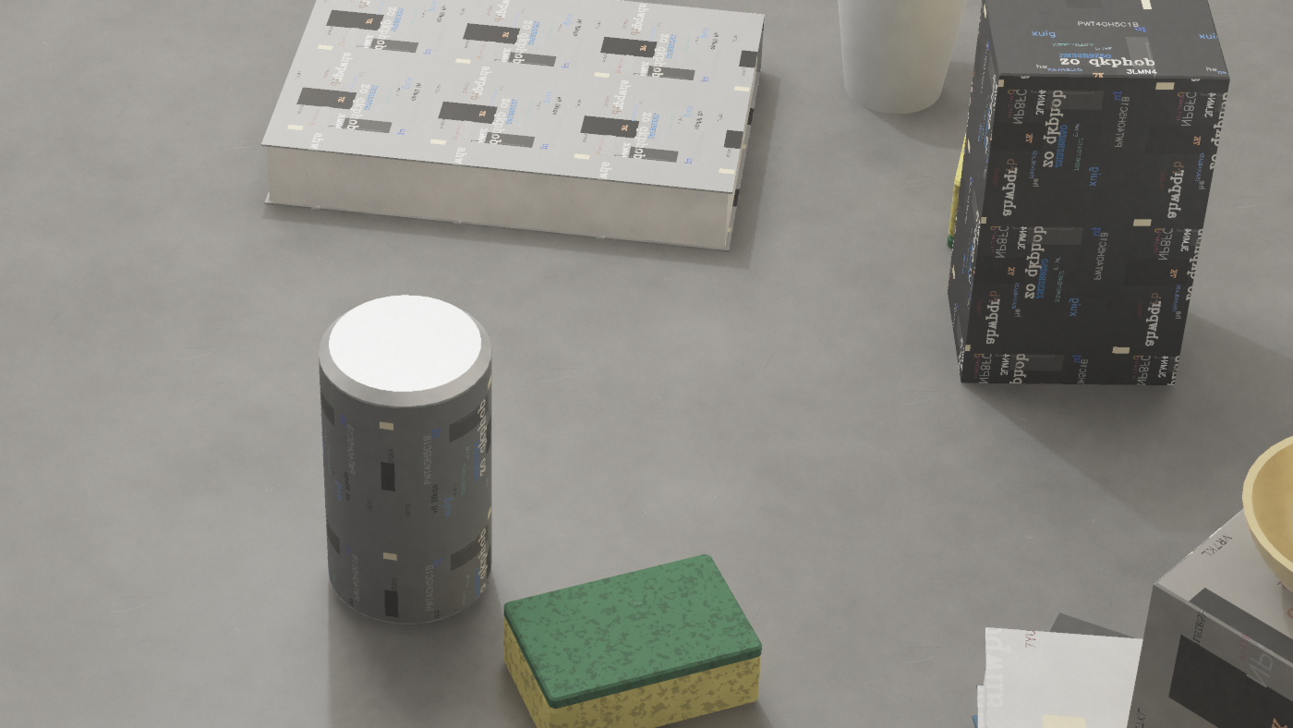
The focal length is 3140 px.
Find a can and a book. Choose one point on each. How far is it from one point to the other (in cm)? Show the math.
Can: pixel (407, 458), depth ≈ 119.3 cm
Book: pixel (522, 116), depth ≈ 146.7 cm
Difference in the image plane ≈ 15.5 cm
Depth difference = 146.7 − 119.3 = 27.4 cm
Distance = √(difference in the image plane² + depth difference²) = √(15.5² + 27.4²) = 31.5 cm
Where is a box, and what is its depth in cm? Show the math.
Position in the image: (1084, 189)
Edge pixels: (960, 176), (1206, 205)
Apparent size = √((1206 − 960)² + (205 − 176)²) = 248 px
Actual size ≈ 10.9 cm
Distance = focal length × actual size ÷ apparent size = 3140 × 10.9 ÷ 248 = 138.0 cm
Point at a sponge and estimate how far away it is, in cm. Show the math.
Position in the image: (633, 649)
Edge pixels: (514, 681), (749, 623)
Apparent size = √((749 − 514)² + (681 − 623)²) = 242 px
Actual size ≈ 9.4 cm
Distance = focal length × actual size ÷ apparent size = 3140 × 9.4 ÷ 242 = 122.0 cm
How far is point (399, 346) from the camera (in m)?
1.197
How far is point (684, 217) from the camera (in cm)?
144.1
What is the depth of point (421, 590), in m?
1.238
